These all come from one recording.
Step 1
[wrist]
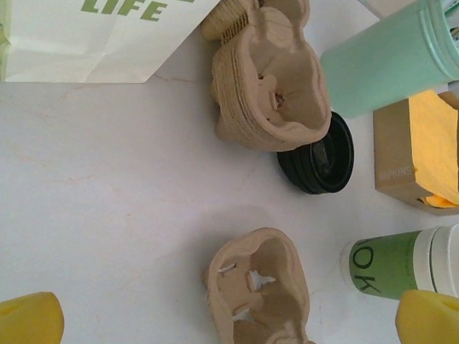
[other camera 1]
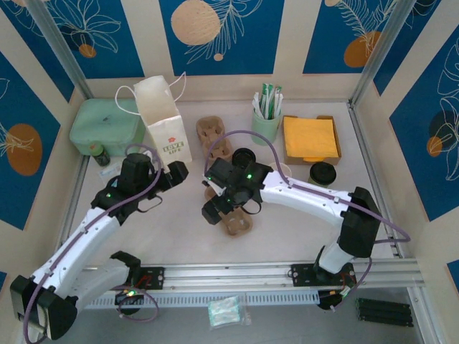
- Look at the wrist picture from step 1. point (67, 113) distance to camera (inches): 10.1
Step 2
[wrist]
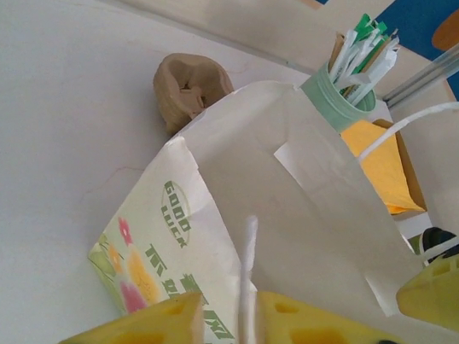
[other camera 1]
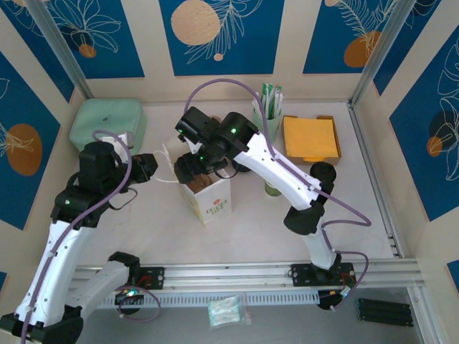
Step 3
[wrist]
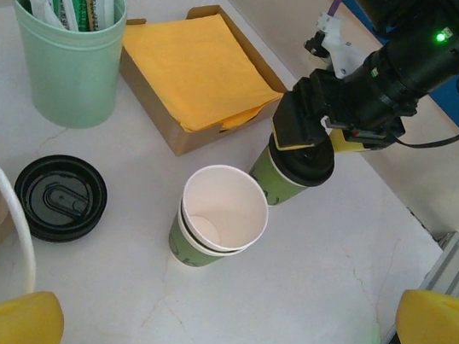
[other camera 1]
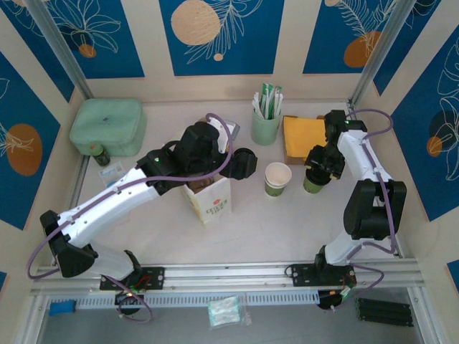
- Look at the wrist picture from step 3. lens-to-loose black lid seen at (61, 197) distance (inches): 14.1
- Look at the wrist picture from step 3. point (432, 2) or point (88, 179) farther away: point (88, 179)
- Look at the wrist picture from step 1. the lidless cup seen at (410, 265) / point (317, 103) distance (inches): 7.5
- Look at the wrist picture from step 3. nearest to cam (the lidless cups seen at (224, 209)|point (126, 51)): lidless cups seen at (224, 209)
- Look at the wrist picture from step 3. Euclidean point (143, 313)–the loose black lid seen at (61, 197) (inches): 6.1
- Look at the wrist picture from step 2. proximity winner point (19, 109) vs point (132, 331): point (132, 331)
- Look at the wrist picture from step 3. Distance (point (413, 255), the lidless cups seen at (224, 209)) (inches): 14.6
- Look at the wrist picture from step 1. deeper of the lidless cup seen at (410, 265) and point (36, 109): lidless cup seen at (410, 265)
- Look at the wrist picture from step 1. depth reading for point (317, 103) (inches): 12.6
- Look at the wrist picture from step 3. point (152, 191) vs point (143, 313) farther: point (152, 191)
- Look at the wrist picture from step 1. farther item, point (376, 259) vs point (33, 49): point (376, 259)
